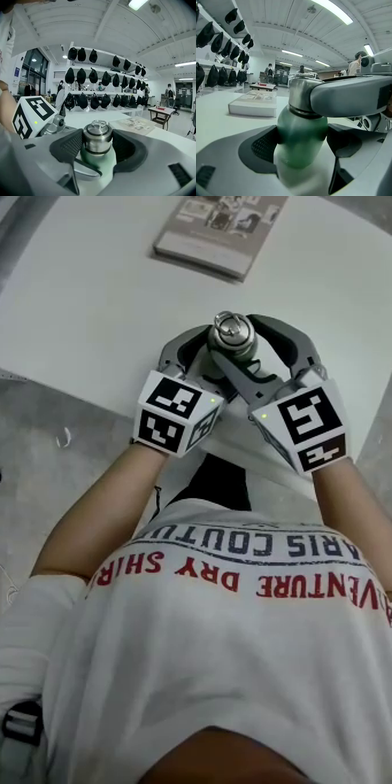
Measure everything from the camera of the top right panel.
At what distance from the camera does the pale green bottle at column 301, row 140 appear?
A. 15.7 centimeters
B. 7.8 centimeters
B
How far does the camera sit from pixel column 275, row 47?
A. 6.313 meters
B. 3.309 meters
B
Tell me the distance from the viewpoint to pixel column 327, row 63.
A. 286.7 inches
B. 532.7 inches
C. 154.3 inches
C
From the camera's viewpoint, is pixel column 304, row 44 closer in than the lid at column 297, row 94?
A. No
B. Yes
A
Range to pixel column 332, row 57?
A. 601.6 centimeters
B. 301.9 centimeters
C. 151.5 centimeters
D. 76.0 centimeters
B
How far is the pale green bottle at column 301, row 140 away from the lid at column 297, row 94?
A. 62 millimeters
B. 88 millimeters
A
